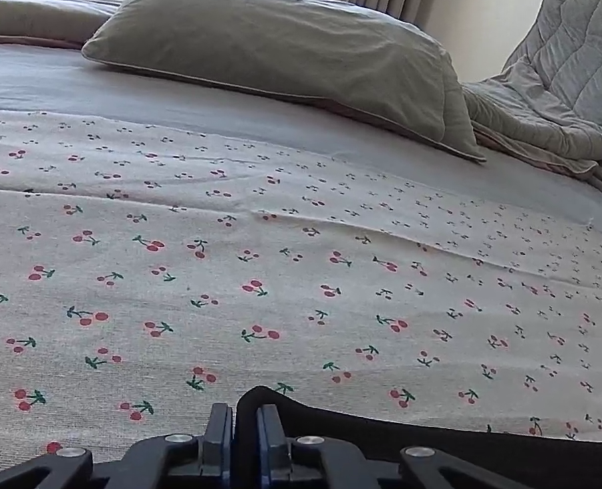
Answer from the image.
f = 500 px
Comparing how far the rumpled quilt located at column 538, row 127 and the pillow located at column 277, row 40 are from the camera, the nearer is the pillow.
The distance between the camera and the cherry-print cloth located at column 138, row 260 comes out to 24.8 centimetres.
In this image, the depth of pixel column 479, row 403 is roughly 22.2 centimetres.
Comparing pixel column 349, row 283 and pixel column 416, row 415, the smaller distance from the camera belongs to pixel column 416, row 415.
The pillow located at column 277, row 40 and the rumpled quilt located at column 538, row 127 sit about 72.4 centimetres from each other.
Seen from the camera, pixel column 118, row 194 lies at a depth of 29.8 centimetres.
